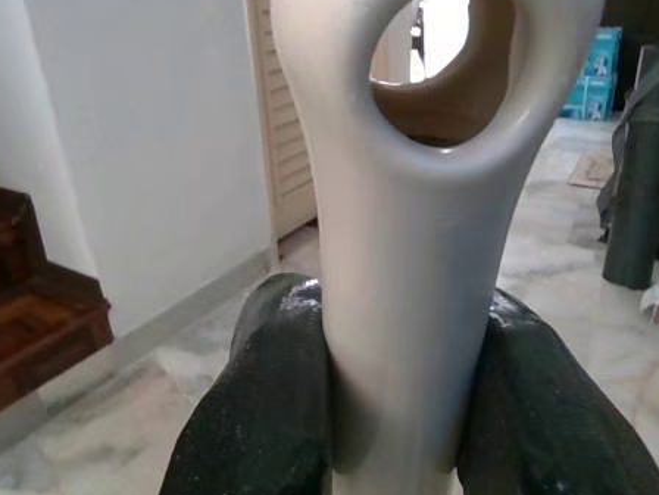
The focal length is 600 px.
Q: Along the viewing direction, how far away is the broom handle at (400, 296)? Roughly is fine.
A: Approx. 6 centimetres.
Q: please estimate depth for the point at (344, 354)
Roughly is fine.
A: Approx. 7 centimetres.
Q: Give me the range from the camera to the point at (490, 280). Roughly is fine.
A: Approx. 7 centimetres.
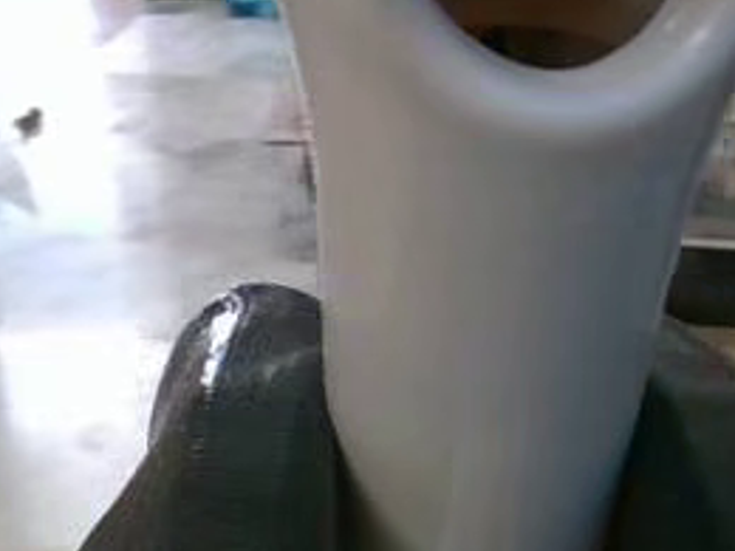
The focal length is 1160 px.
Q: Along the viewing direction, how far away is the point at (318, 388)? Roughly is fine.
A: Approx. 8 centimetres.
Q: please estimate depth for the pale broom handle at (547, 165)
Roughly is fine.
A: Approx. 6 centimetres.
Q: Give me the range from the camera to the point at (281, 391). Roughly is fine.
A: Approx. 8 centimetres.
